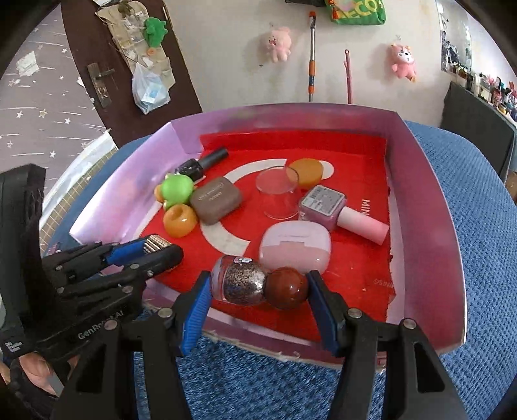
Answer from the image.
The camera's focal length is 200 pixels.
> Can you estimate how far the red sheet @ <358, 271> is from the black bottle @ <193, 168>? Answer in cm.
About 21.9 cm.
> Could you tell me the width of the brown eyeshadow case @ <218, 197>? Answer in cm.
About 4.7 cm.
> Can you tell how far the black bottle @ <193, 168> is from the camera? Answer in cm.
About 23.8 cm.
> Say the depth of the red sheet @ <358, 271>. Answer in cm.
About 13.2 cm.
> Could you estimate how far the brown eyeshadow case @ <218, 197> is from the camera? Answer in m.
About 0.192 m.
